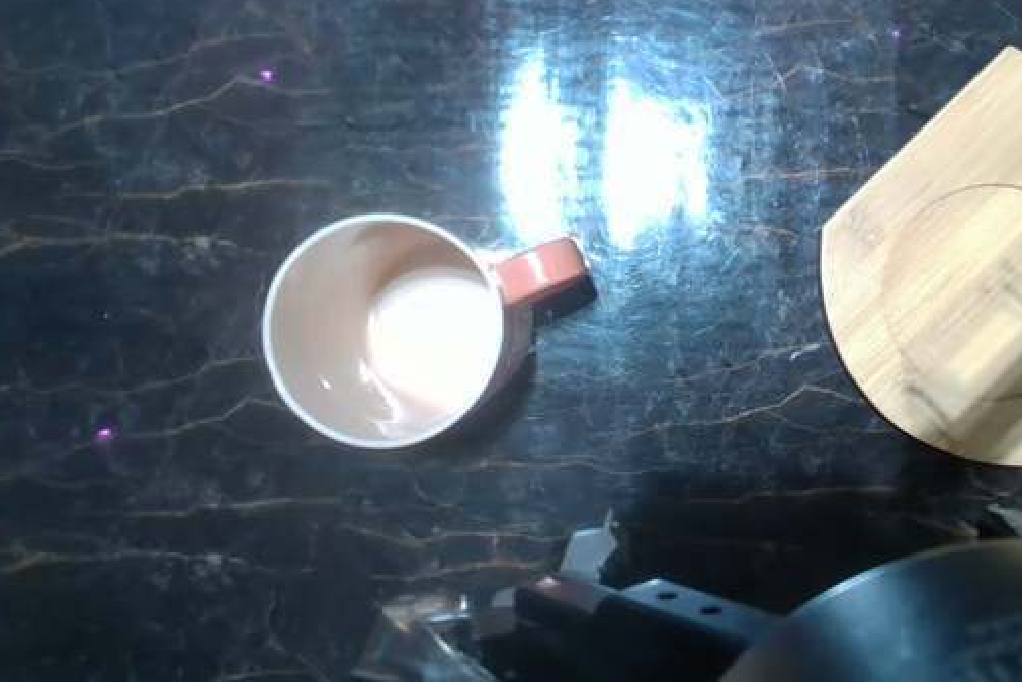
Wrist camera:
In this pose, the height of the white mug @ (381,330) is 10.0 cm.
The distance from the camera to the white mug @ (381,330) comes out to 42.2 cm.
